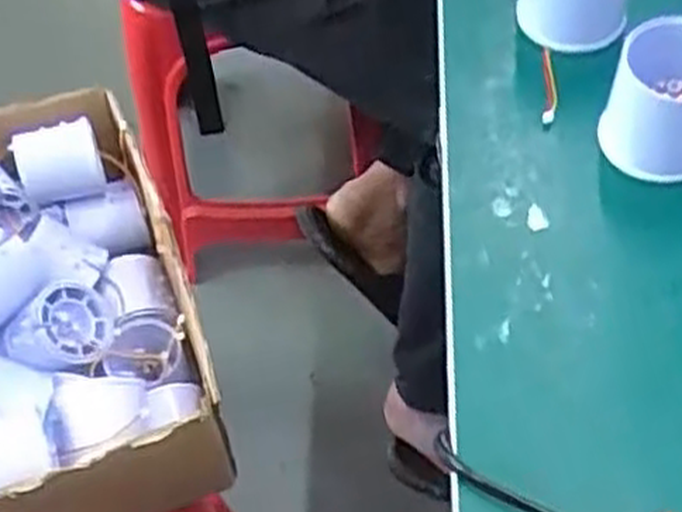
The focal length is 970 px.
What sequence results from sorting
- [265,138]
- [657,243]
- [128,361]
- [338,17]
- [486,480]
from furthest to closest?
[265,138]
[338,17]
[128,361]
[657,243]
[486,480]

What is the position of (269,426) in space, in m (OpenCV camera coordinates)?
(-0.089, 0.215, 1.218)

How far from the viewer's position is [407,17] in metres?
0.823

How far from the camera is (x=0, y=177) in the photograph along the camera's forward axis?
68.5cm

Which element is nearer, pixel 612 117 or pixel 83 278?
pixel 612 117

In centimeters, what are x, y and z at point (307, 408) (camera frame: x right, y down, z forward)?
(-4.1, 18.8, 119.1)

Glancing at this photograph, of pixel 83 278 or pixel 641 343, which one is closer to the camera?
pixel 641 343

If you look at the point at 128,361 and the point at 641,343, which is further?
the point at 128,361

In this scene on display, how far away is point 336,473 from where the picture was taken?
1.250 metres

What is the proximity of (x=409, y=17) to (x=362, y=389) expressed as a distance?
1.525ft

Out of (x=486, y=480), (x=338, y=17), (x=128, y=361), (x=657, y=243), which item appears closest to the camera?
(x=486, y=480)

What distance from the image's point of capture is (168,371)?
0.653 m

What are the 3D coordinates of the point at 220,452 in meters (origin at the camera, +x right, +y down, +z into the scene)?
(-0.075, 0.123, 0.605)

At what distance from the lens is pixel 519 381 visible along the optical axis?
15.60 inches

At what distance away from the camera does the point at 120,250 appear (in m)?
0.697

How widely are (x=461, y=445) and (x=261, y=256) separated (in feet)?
2.712

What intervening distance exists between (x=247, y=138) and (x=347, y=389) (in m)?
0.317

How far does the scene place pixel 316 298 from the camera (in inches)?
45.89

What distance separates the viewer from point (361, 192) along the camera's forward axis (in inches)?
43.04

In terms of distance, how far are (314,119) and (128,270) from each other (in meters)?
0.434

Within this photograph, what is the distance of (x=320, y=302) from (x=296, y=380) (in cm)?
10.8

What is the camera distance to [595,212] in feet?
1.399

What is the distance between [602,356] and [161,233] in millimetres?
336
